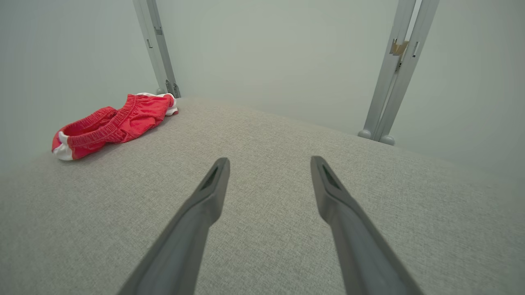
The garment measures 7.7 cm across.
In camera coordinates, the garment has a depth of 35.8 cm.
